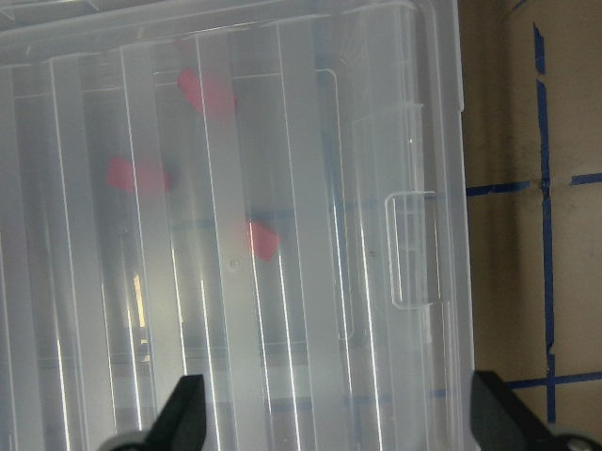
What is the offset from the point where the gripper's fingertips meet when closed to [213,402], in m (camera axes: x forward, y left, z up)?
(0.208, 0.090, -0.093)

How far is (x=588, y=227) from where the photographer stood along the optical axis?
1.611 ft

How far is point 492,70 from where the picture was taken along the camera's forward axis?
0.468 metres

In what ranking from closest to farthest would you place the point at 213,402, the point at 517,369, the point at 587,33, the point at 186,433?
the point at 186,433 → the point at 213,402 → the point at 587,33 → the point at 517,369

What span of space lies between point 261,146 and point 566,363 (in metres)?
0.447

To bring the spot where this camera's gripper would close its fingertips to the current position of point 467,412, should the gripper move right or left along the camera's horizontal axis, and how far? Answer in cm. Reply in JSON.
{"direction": "right", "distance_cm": 11.6}

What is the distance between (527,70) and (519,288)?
0.243 m

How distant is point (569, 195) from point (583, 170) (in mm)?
31

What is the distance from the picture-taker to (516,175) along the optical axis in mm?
484

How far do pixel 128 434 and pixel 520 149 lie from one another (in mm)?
481

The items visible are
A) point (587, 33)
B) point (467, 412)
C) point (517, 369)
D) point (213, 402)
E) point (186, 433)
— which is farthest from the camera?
point (517, 369)

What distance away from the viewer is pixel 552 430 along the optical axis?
1.728 feet

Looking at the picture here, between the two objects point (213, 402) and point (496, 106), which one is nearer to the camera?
point (213, 402)

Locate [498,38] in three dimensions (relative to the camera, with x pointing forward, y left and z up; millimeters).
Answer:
(463, -204, 197)

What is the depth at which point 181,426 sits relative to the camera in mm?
117

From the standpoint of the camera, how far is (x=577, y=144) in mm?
478

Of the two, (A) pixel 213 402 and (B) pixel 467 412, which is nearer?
(B) pixel 467 412

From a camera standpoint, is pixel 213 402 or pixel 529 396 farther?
pixel 529 396

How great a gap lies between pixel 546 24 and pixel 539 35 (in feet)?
0.040

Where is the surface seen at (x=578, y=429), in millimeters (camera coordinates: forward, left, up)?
(525, -330, -253)

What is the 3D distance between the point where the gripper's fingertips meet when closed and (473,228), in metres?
0.382

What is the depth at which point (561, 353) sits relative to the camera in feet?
1.683

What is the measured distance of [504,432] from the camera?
121 mm

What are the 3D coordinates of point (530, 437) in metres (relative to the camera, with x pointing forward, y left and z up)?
(0.109, -0.056, -0.054)

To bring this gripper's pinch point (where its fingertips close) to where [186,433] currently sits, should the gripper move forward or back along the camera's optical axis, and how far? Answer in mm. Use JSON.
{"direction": "back", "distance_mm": 36}

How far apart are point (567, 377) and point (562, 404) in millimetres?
35

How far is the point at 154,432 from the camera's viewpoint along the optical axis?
111mm
